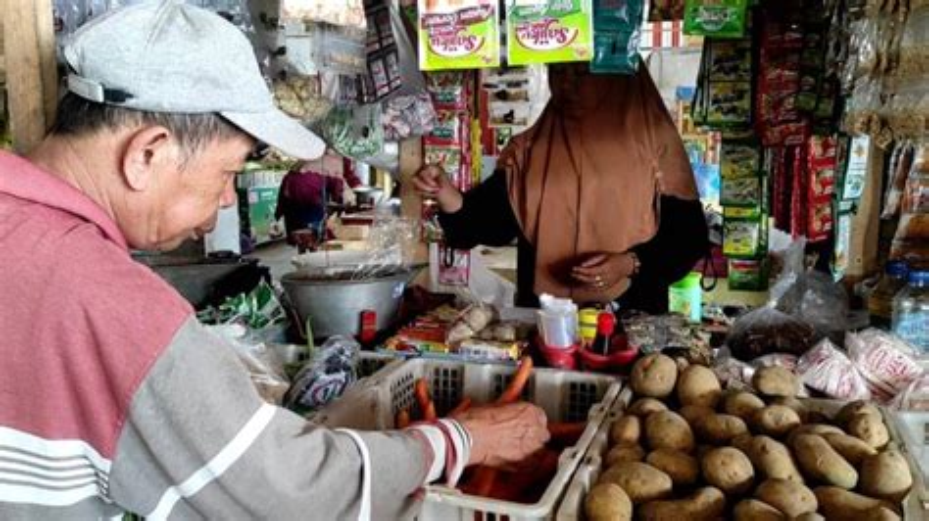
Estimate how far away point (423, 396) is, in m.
1.57
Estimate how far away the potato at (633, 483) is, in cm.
115.1
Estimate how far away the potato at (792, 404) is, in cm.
139.1
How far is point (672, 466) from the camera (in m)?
1.21
